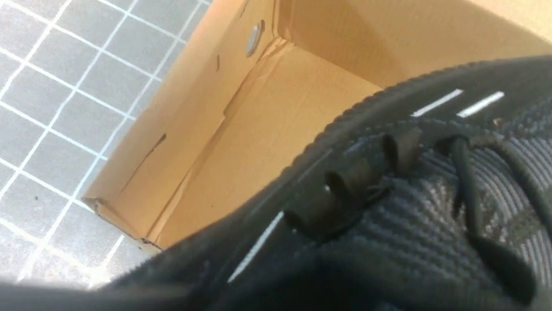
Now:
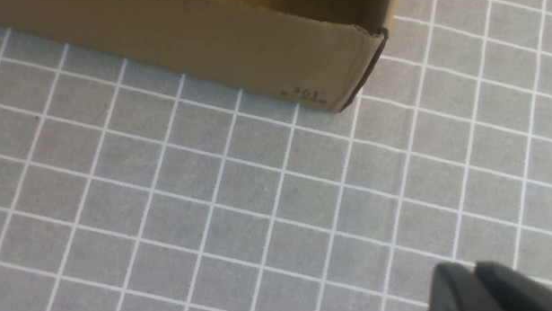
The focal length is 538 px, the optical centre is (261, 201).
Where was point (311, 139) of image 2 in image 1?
out of view
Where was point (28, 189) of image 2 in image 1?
out of view
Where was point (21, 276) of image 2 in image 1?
out of view
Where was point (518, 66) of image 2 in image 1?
out of view
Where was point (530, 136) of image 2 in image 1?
out of view
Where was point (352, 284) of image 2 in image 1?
out of view
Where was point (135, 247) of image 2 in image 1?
out of view
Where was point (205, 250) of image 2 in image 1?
out of view
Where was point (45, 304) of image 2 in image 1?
out of view
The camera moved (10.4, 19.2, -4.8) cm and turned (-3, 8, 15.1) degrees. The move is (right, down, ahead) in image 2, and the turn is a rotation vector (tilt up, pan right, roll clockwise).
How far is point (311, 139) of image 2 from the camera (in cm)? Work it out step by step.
Same point in image 1: out of view, so can't triangulate
Depth ≈ 44.4 cm
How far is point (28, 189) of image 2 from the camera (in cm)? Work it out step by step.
Same point in image 1: out of view, so can't triangulate
Depth ≈ 41.9 cm
